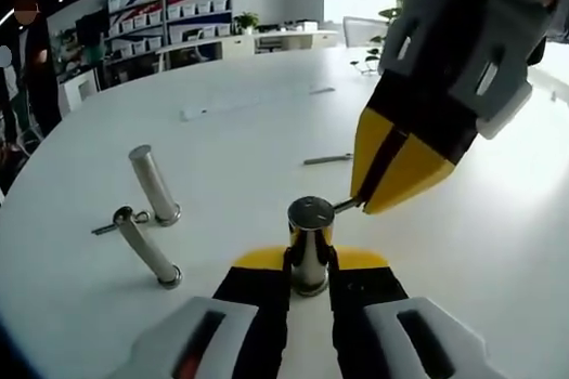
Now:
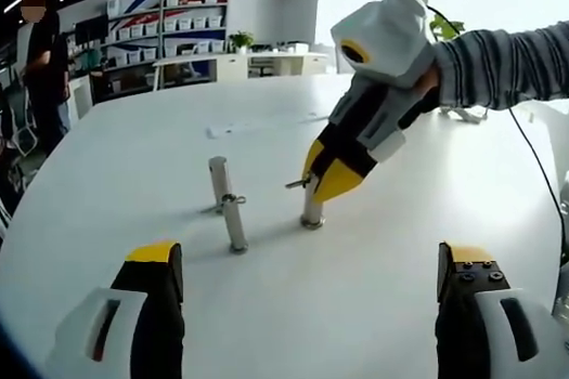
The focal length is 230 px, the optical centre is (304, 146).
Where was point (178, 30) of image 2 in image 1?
[182, 17]
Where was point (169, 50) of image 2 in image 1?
[175, 37]
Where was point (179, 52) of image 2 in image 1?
[185, 38]
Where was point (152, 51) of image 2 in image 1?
[157, 40]
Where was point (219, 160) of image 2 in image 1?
[143, 150]
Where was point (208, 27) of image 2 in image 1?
[213, 11]
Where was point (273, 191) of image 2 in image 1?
[238, 189]
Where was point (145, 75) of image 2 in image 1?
[152, 64]
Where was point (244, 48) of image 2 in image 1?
[250, 28]
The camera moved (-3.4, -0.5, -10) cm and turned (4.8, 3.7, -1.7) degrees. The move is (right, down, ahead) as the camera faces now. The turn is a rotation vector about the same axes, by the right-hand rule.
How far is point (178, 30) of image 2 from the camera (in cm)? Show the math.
In image 1: (182, 17)
Lens distortion: too large to triangulate
Estimated depth ≈ 405.4 cm
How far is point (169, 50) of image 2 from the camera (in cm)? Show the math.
In image 1: (175, 37)
Lens distortion: too large to triangulate
Estimated depth ≈ 415.7 cm
